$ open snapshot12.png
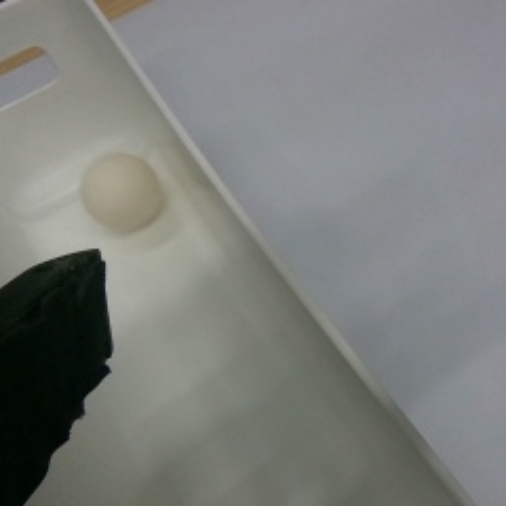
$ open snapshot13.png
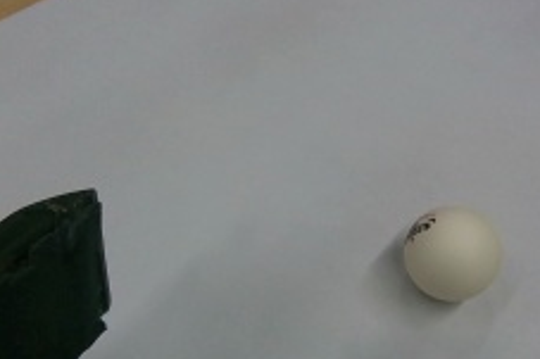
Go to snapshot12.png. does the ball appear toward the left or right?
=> left
